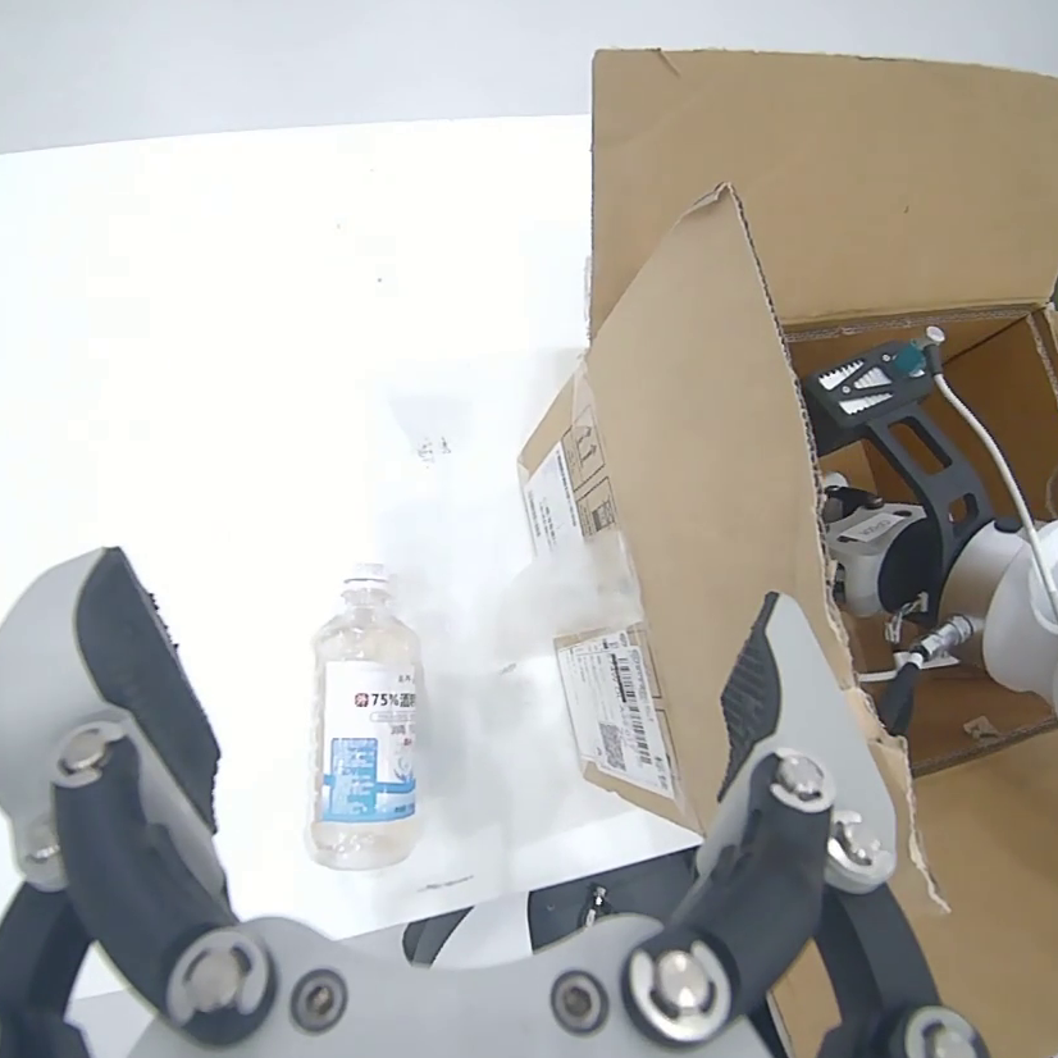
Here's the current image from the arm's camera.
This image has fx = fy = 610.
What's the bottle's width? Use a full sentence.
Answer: The width of the bottle is 62 millimetres.
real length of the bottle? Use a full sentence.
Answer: In the real world, the longest dimension of the bottle is about 184 millimetres.
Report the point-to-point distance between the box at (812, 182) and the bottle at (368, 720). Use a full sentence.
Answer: A string stretched from the box to the bottle would measure 358 millimetres.
